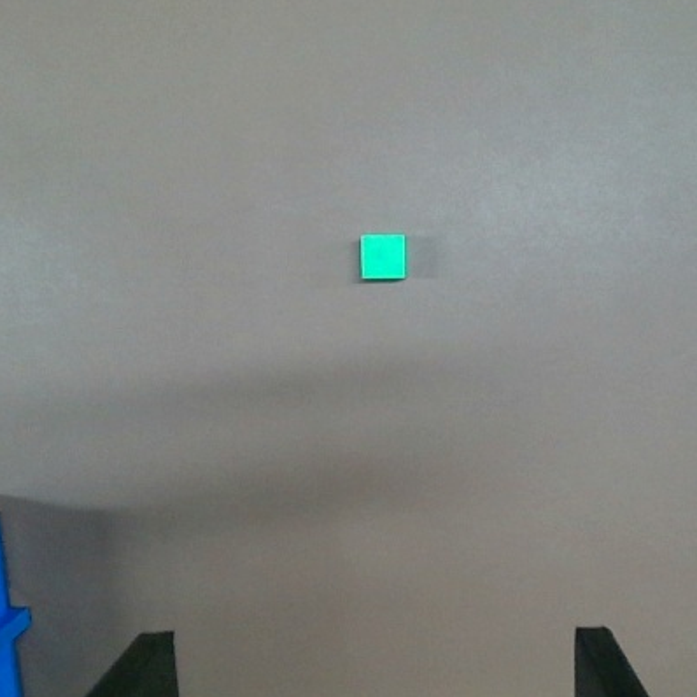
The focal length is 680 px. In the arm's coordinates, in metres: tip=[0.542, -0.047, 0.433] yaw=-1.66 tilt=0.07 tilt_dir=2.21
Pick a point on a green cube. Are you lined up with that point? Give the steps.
Green cube: at (384, 251)
Spot straight below the gripper: (429, 382)
Error right in the image ≈ -0.035 m
Error up in the image ≈ 0.112 m
Image right, in the arm's axes = (cos(yaw), sin(yaw)) = (cos(-1.66), sin(-1.66)) = (-0.089, -0.996)
Image up, in the arm's axes = (-sin(yaw), cos(yaw)) = (0.996, -0.089)
Move = error right * image right + error up * image up = -0.035 * (-0.089, -0.996) + 0.112 * (0.996, -0.089) = (0.115, 0.025) m
New position = tip + move = (0.542, -0.047) + (0.115, 0.025) = (0.657, -0.022) m
Distance to move = sqrt(0.115^2 + 0.025^2) = 0.118 m
Lined up (within 0.02 m)? 0.118 >= 0.02, so no
